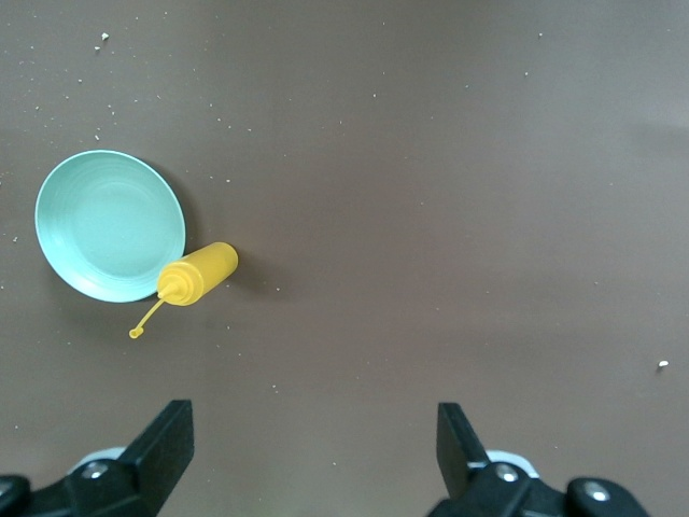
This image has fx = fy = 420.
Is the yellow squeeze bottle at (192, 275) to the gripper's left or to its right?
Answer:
Left
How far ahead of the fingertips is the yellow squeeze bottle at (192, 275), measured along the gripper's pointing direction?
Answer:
26 centimeters
